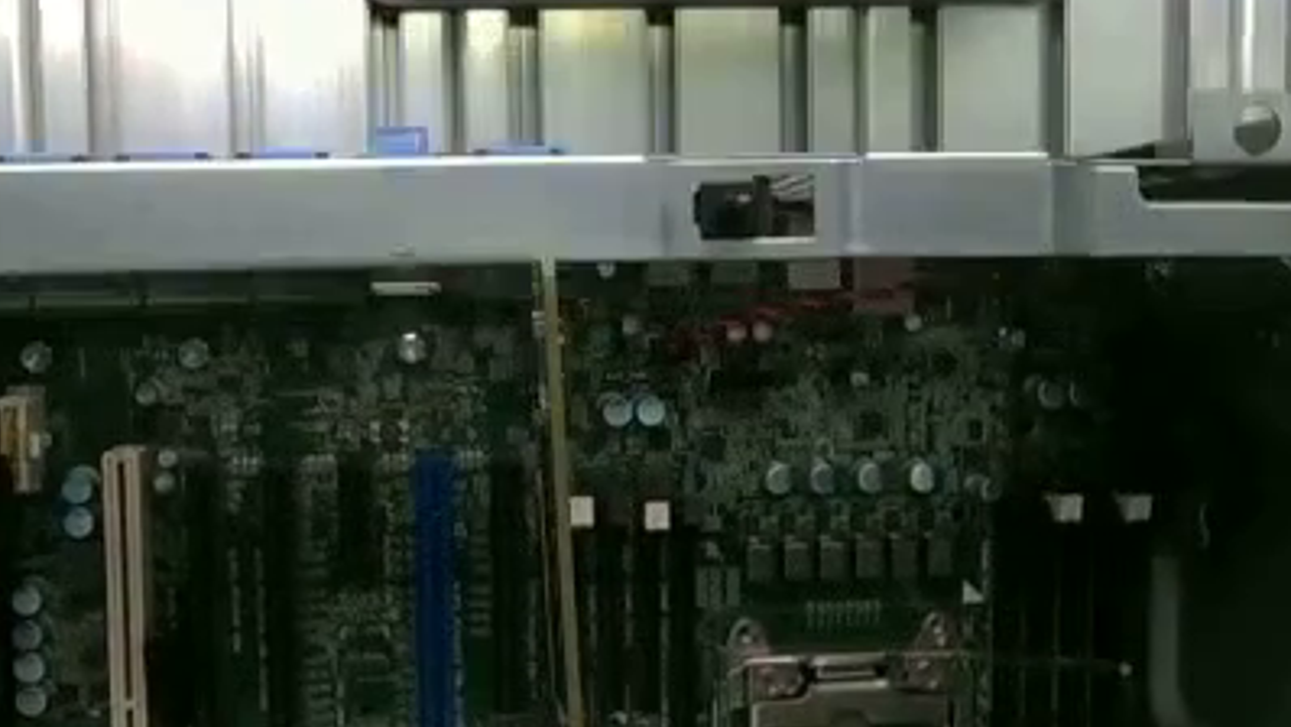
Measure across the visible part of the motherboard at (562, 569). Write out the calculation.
Physical size ≈ 27.9 cm
Opposite edges: (6, 609), (996, 539)
Apparent size = √((996 − 6)² + (609 − 539)²) = 992 px
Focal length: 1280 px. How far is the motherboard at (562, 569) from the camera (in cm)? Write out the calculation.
Depth = focal length × physical size ÷ apparent size = 1280 × 27.9 ÷ 992 = 36.0 cm
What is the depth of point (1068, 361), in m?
0.373
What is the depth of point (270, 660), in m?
0.353
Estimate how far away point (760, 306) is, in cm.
36.3
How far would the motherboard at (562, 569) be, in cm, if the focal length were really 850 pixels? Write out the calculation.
Depth = focal length × physical size ÷ apparent size = 850 × 27.9 ÷ 992 = 23.9 cm
